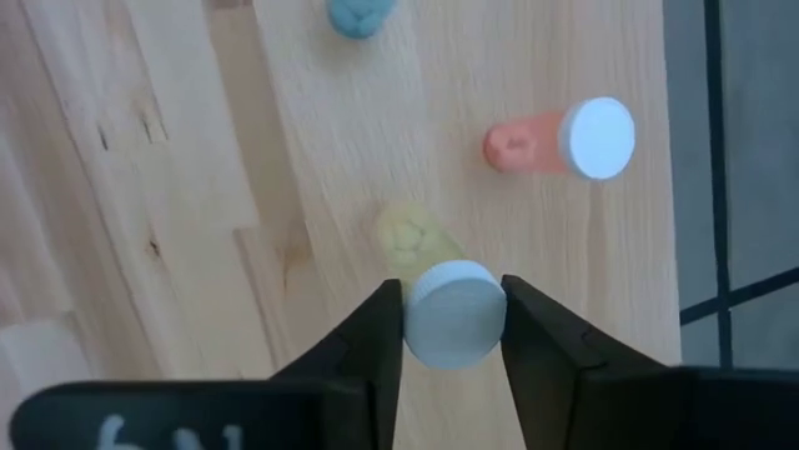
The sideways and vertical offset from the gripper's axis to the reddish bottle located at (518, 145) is 37mm right and 29mm up.
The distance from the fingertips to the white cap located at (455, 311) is 15mm.
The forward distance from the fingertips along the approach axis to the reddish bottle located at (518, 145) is 76mm.
